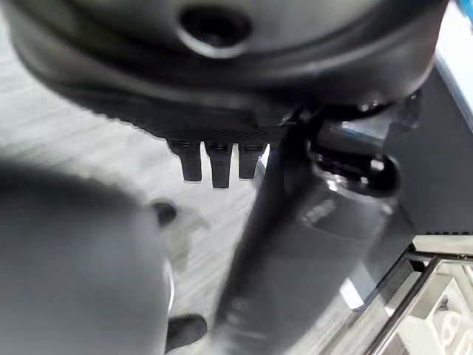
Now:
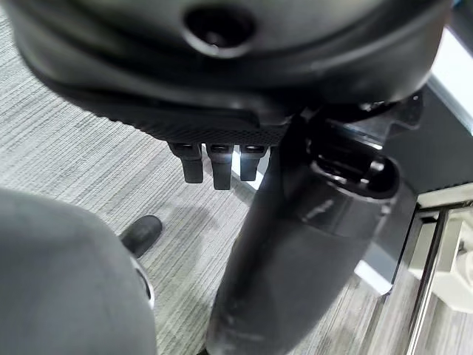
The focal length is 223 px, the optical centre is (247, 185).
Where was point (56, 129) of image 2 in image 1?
hidden
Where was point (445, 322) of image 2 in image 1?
out of view
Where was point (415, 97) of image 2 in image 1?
on the gripper
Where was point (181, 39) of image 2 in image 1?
on the gripper
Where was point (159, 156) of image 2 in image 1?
hidden
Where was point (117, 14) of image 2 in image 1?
on the gripper
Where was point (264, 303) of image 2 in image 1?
on the gripper
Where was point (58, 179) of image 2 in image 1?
hidden
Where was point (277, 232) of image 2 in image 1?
on the gripper
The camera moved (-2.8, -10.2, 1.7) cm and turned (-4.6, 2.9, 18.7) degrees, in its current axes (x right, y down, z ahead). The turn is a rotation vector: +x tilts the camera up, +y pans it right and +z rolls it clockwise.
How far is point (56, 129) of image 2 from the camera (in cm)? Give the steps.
Match in image 1: hidden, so can't triangulate
Depth by eye ≈ 54.3 cm
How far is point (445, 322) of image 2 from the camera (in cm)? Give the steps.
Match in image 1: out of view, so can't triangulate
Depth by eye ≈ 84.6 cm
